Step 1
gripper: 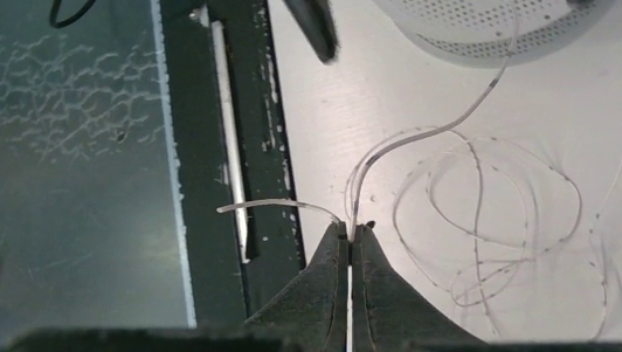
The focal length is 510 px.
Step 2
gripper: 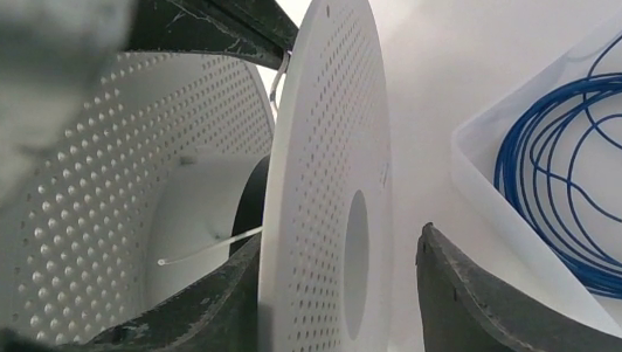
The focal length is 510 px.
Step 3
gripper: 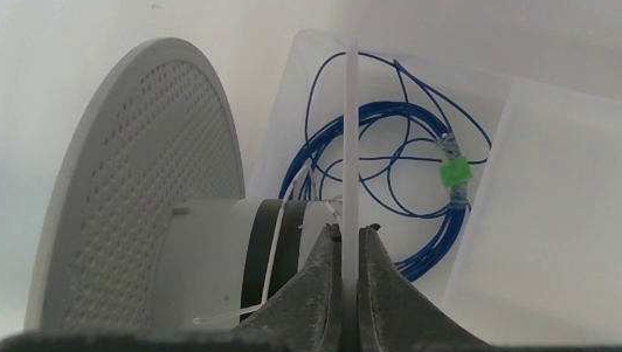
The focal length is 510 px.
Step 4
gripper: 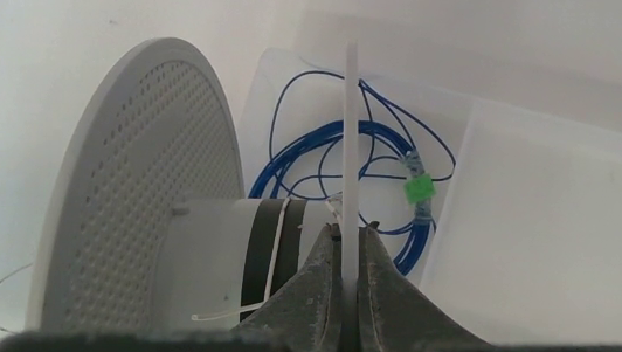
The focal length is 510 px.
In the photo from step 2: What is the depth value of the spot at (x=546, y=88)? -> 0.285 meters.
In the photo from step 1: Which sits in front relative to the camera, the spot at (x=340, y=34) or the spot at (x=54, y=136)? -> The spot at (x=340, y=34).
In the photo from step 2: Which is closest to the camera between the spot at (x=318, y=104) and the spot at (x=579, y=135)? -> The spot at (x=318, y=104).
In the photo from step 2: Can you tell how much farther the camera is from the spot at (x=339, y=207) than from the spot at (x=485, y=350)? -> 0.062 meters.
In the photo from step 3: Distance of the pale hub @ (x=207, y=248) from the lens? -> 0.162 meters.
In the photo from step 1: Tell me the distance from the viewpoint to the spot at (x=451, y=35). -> 0.326 meters.
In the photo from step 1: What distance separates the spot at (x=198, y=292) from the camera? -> 0.485 meters.
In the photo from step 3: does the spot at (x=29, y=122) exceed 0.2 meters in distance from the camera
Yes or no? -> Yes.
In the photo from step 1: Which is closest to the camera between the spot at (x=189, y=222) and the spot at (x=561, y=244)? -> The spot at (x=561, y=244).
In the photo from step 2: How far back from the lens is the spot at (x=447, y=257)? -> 0.111 meters.
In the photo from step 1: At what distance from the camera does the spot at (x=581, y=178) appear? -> 0.343 meters.
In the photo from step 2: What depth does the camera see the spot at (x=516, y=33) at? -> 0.302 meters.
